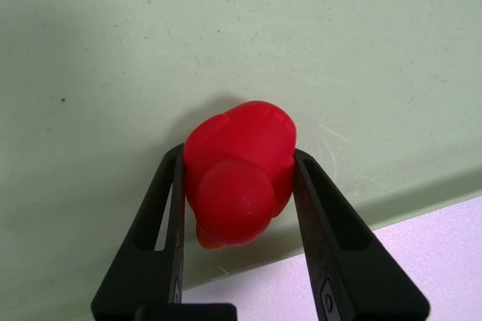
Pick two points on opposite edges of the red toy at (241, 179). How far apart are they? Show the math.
Real span ≈ 4.8 cm
Endpoints: (237, 106), (246, 243)
Span in the image = √((246 - 237)² + (243 - 106)²) = 137 px
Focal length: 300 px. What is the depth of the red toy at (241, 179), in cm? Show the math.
Depth = focal length · real span / span in the image = 300 · 4.8 / 137 = 10.5 cm
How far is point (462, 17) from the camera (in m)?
0.127
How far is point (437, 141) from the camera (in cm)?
13.3
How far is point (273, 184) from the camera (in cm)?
10.7
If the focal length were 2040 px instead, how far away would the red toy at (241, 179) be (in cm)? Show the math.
Depth = focal length · real span / span in the image = 2040 · 4.8 / 137 = 71.5 cm
